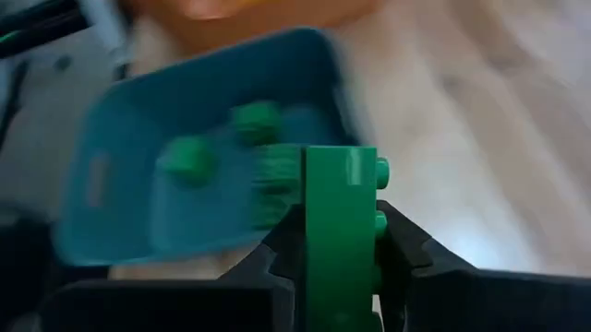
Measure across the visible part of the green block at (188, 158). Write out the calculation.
Actual size: about 4.4 cm
Endpoints: (178, 179), (200, 137)
Apparent size = sqrt((200 - 178)^2 + (179 - 137)^2) = 47 px
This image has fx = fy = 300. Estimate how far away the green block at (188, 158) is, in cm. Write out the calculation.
Depth = focal length * actual size / apparent size = 300 * 4.4 / 47 = 28.1 cm
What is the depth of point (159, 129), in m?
0.28
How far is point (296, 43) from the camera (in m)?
0.23
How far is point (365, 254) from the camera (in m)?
0.08
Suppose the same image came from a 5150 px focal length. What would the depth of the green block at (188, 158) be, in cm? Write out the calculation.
Depth = focal length * actual size / apparent size = 5150 * 4.4 / 47 = 482.1 cm
